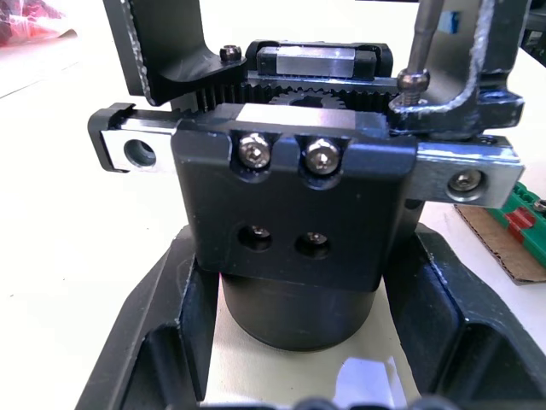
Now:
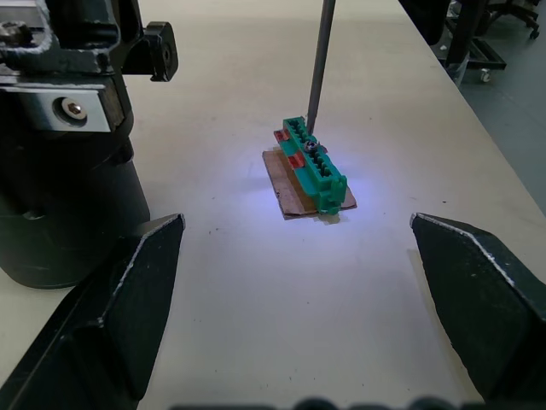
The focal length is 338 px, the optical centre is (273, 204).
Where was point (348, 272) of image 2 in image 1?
out of view
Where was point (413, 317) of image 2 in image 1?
out of view
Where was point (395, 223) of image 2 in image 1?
out of view
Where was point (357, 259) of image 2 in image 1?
out of view
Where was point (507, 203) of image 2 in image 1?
out of view
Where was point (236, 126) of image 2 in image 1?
hidden
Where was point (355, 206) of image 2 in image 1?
out of view
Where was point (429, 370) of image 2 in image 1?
out of view
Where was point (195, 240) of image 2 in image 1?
hidden
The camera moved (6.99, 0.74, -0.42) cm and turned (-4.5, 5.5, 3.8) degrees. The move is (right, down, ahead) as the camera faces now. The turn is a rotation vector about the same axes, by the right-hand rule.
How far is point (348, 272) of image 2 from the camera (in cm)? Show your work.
Same point in image 1: out of view, so can't triangulate
Estimated depth ≈ 10.6 cm
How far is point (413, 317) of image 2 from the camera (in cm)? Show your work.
Same point in image 1: out of view, so can't triangulate
Estimated depth ≈ 9.5 cm
